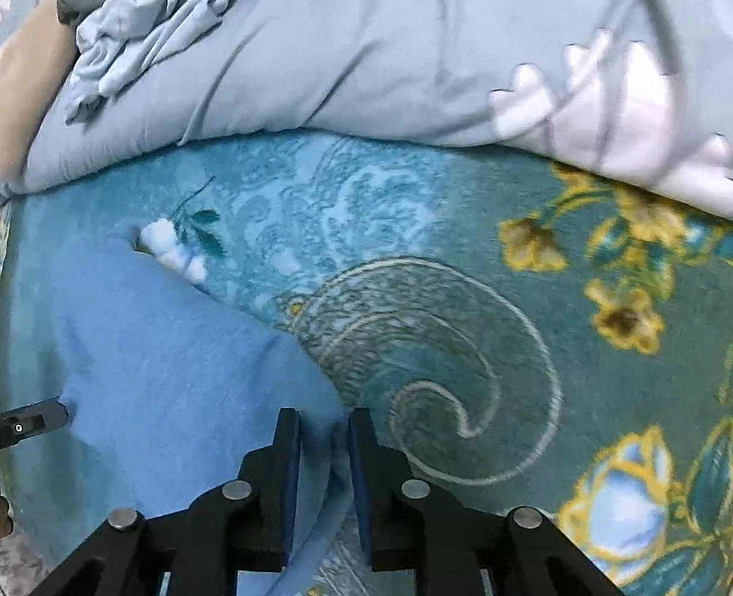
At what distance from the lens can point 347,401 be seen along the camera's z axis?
182 millimetres

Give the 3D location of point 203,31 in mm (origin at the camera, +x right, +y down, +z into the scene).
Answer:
(-97, -177, 178)

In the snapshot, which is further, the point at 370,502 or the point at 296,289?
the point at 296,289

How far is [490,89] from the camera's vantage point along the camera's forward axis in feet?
0.482

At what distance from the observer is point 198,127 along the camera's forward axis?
8.16 inches

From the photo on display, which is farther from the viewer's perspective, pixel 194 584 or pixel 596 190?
pixel 596 190

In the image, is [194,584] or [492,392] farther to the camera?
[492,392]

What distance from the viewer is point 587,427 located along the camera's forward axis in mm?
143

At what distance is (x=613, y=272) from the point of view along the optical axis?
0.473 feet

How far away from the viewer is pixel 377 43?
154mm

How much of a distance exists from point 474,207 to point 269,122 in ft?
0.411

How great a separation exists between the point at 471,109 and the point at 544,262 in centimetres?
7.8

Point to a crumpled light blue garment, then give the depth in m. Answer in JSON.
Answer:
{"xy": [140, 31], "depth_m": 0.183}

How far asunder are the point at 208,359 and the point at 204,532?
0.122m

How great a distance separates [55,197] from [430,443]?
47.8 cm

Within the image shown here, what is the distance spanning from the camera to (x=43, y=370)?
30.6 cm

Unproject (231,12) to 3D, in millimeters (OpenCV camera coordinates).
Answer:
(-78, -186, 174)

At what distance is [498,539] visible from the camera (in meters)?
0.065

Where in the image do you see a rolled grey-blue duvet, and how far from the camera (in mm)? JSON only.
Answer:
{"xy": [322, 60], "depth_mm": 165}
